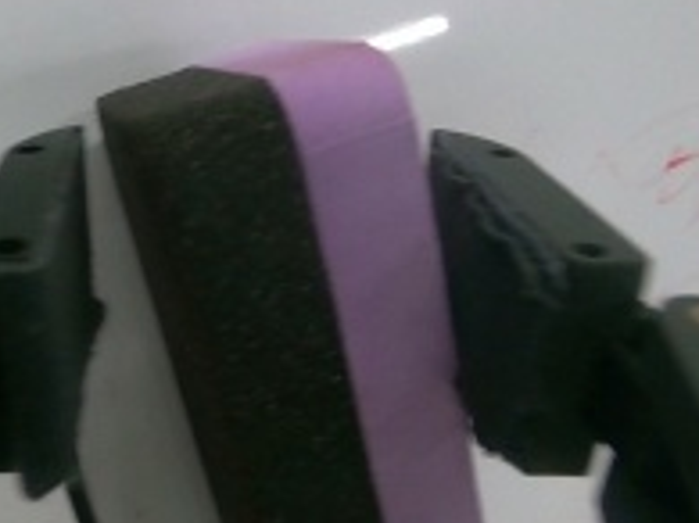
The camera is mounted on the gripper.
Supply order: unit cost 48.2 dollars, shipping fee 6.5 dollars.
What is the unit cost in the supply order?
48.2 dollars
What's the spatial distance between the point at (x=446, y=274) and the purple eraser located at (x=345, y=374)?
roughly 19 mm
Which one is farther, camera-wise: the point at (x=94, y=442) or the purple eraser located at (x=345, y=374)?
the point at (x=94, y=442)
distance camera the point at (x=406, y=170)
roughly 94 mm
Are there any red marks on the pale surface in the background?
Yes, there are some red marks on the right side.
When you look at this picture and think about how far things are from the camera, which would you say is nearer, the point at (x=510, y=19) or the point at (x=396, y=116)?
the point at (x=396, y=116)
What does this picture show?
A block with a dark, felt-like layer and a purple layer sits between two dark gripper fingers, in front of a whitish surface with some red marks.
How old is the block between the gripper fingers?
The photo can't show how old the block is.
